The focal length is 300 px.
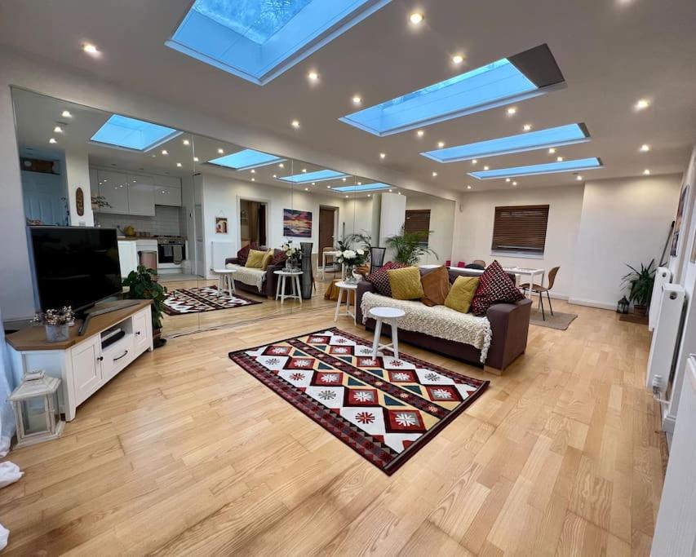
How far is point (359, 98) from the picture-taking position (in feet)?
10.2

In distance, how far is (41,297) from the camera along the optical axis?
204 centimetres

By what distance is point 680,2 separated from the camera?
171cm

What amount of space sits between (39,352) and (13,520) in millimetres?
989

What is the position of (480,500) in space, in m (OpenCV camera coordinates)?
(0.66, 1.12, 1.50)

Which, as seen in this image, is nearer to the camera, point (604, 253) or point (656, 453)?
point (656, 453)

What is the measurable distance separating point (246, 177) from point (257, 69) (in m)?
1.80

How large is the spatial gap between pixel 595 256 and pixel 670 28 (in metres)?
5.44

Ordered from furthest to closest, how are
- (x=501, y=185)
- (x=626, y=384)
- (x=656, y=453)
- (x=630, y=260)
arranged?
(x=501, y=185), (x=630, y=260), (x=626, y=384), (x=656, y=453)

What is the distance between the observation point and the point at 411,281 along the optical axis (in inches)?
144

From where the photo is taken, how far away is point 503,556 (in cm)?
124

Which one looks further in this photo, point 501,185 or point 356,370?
point 501,185

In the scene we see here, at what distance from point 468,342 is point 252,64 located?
3305mm

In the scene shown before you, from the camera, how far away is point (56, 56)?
253 cm

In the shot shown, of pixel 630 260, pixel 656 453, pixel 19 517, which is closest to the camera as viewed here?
pixel 19 517

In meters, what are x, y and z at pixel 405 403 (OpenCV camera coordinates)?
(0.45, 0.97, 2.33)

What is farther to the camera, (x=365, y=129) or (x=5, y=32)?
(x=365, y=129)

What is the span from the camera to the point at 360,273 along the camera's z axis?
5.13 metres

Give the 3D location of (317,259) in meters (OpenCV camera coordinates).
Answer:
(-0.55, -0.34, 5.39)

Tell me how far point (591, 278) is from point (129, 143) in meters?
8.19

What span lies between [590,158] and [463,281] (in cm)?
370

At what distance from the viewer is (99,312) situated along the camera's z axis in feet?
8.02

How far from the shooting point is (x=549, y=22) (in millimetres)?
1939
